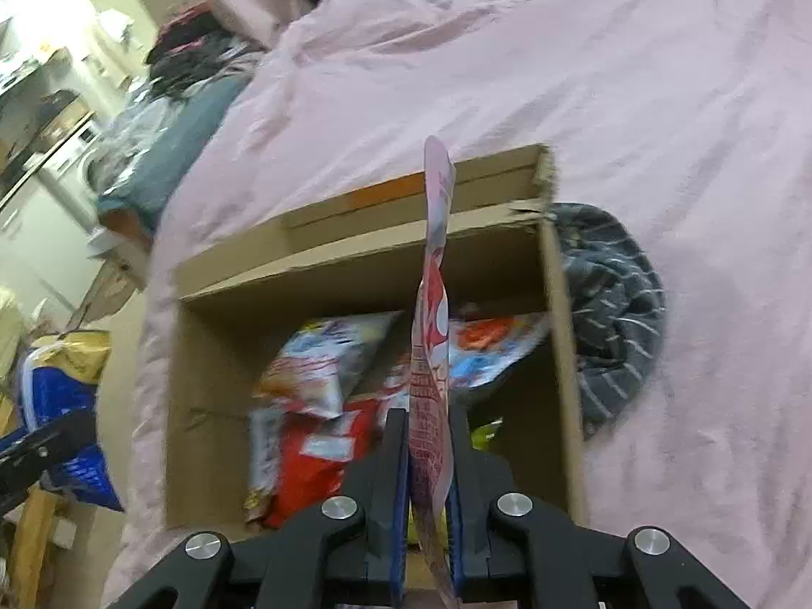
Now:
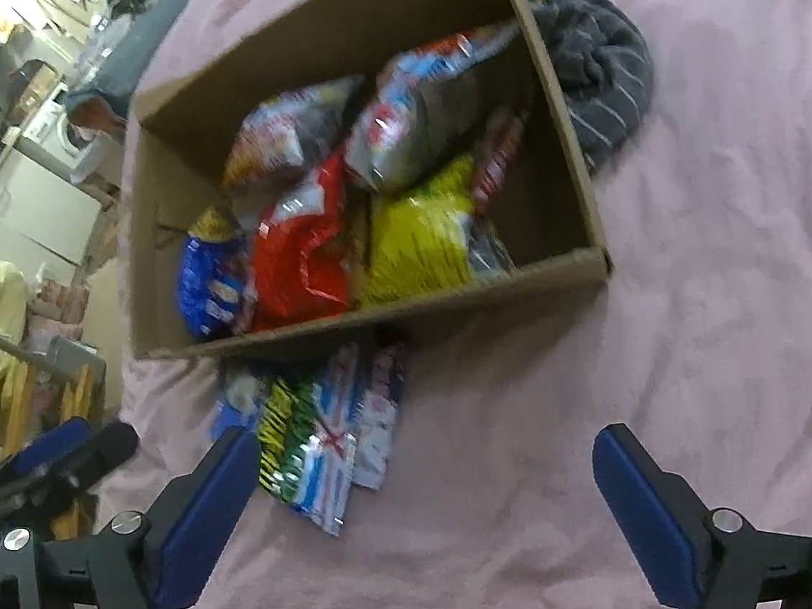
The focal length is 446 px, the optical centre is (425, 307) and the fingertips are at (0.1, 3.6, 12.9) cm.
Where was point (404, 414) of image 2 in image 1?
out of view
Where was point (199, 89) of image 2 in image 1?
[242, 292]
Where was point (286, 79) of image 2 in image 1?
[329, 303]
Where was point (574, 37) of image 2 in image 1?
[600, 305]
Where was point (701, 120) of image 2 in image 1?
[696, 395]
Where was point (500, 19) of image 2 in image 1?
[535, 309]
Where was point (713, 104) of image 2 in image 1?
[710, 378]
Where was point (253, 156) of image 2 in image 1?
[292, 383]
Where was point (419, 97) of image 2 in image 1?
[455, 395]
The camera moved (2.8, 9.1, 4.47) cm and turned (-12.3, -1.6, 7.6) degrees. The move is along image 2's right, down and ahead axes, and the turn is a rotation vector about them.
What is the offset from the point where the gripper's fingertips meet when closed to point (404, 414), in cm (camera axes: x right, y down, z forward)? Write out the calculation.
Match in image 1: out of view, so can't triangulate
Depth: about 23.6 cm
Right of the camera = (x - centre x) * depth / focal length = (404 - 425) * 23.6 / 446 = -1.1 cm
Down from the camera = (y - centre y) * depth / focal length = (414 - 307) * 23.6 / 446 = 5.7 cm
Offset = (right, down, depth) - fingertips = (-1.1, 5.7, 23.6) - (0.1, 3.6, 12.9) = (-1.2, 2.1, 10.7) cm
Would the fingertips close on that exact spot? no
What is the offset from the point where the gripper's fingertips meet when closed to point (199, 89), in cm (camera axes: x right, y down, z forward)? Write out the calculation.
Match in image 1: (242, 292)
Lens distortion: too large to triangulate
Depth: about 24.7 cm
Right of the camera: about -15.3 cm
Down from the camera: about -14.8 cm
Offset = (right, down, depth) - fingertips = (-15.3, -14.8, 24.7) - (0.1, 3.6, 12.9) = (-15.4, -18.4, 11.8) cm
Would the fingertips close on that exact spot? no
